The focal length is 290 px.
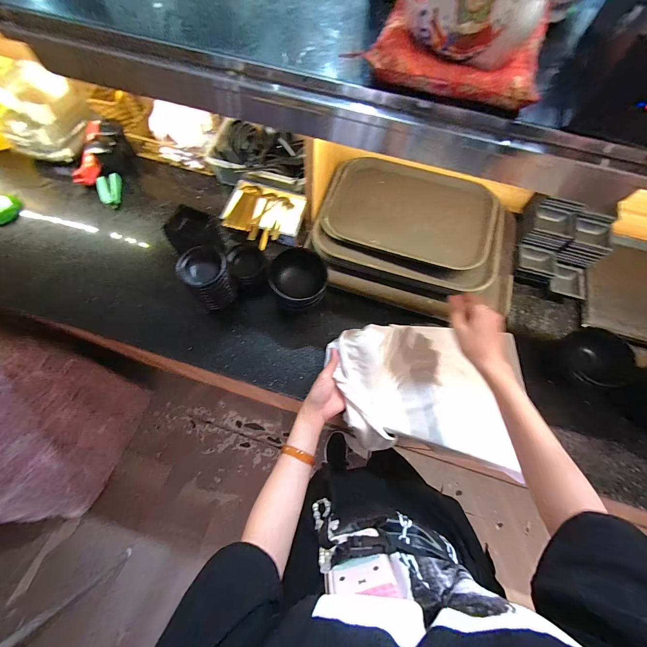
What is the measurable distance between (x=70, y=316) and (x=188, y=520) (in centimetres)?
89.5

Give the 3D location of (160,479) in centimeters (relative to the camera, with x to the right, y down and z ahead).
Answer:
(-67.3, 64.3, 117.6)

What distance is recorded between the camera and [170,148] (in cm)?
68.1

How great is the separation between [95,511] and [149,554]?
0.29m

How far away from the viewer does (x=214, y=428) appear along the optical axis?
1.25m

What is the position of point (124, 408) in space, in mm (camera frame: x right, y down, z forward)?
(-759, 325, 1085)

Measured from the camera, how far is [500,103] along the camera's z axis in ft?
1.09

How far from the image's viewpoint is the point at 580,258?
0.60m

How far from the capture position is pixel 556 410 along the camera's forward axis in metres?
0.56

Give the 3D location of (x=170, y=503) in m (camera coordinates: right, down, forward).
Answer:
(-0.620, 0.732, 1.159)

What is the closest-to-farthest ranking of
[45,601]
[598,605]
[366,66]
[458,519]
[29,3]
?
[598,605]
[366,66]
[458,519]
[29,3]
[45,601]

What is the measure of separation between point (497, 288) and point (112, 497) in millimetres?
1566

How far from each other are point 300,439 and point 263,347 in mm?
191

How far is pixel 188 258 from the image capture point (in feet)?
1.64

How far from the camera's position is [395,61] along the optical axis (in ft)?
1.09

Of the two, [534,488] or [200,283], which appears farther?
[200,283]

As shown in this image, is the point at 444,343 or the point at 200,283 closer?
the point at 200,283

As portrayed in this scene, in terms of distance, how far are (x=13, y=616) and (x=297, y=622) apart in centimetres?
159.0

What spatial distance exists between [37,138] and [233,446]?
1147 millimetres

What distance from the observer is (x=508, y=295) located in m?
0.61

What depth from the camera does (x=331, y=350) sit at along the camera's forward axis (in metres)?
0.54

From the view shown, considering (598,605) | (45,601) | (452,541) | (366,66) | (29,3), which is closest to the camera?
(598,605)

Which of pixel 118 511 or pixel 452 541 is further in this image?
pixel 118 511
